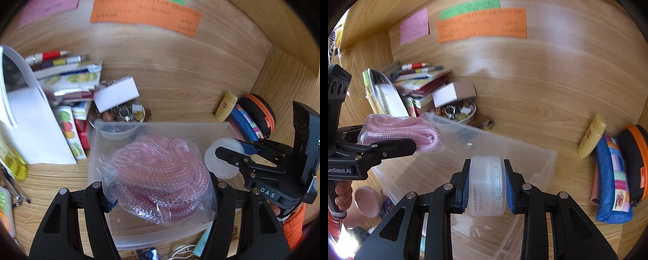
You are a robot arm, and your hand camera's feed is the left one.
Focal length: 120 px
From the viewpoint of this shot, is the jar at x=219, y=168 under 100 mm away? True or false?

False

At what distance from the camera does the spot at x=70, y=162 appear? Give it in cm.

17.4 cm

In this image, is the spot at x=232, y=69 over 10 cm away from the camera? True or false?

True

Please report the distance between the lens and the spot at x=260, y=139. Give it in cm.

16.1 cm

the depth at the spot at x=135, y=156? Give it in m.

0.094 m

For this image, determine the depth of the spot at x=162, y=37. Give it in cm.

19.0 cm

